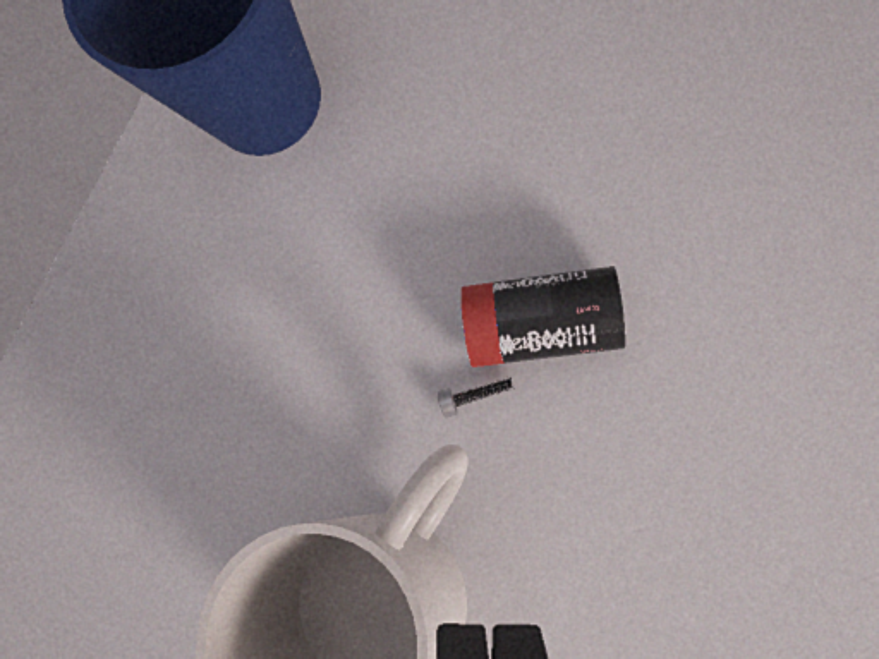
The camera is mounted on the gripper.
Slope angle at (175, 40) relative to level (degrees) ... 83
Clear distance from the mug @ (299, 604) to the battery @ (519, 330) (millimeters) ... 39
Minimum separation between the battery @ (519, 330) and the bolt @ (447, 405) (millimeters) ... 6
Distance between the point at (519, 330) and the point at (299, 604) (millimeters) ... 143
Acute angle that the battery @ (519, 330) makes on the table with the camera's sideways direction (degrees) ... 6
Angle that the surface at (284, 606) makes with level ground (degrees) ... 90
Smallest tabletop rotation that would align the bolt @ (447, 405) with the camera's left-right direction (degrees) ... 17
